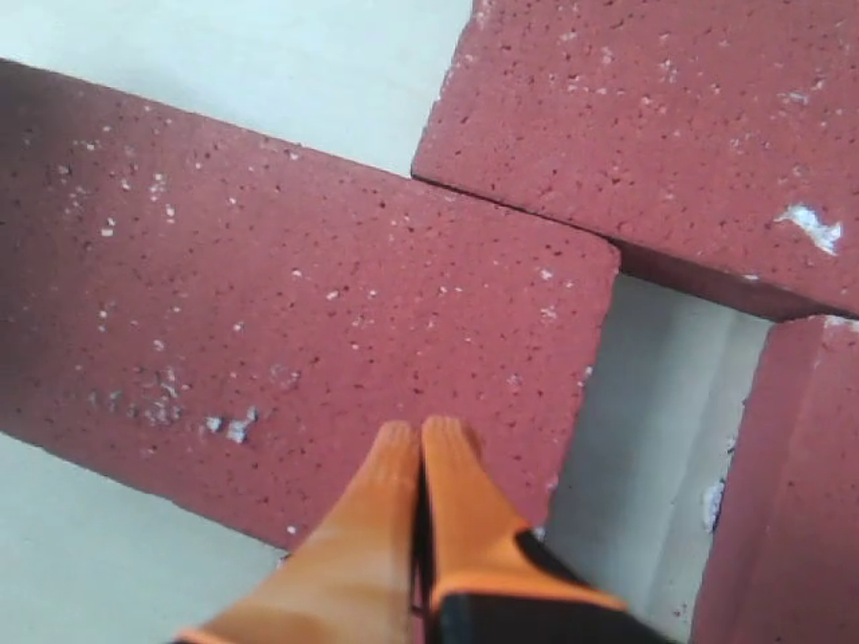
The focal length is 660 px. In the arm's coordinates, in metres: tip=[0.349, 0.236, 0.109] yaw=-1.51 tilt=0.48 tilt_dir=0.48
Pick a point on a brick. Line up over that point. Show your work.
Brick: pixel (666, 126)
Spot straight below the gripper: (472, 423)
Offset right in the picture ≈ 0.056 m
Offset up in the picture ≈ 0.090 m
Picture right, in the arm's axes = (cos(yaw), sin(yaw)) = (cos(-1.51), sin(-1.51)) = (0.061, -0.998)
Picture up, in the arm's axes = (-sin(yaw), cos(yaw)) = (0.998, 0.061)
Move = offset right · picture right + offset up · picture up = 0.056 · (0.061, -0.998) + 0.090 · (0.998, 0.061) = (0.093, -0.050) m
Target = tip + move = (0.349, 0.236) + (0.093, -0.050) = (0.442, 0.186) m
Length of the move = √(0.093² + (-0.050)²) = 0.106 m
Already lined up (within 0.02 m)? 0.106 ≥ 0.02, so no
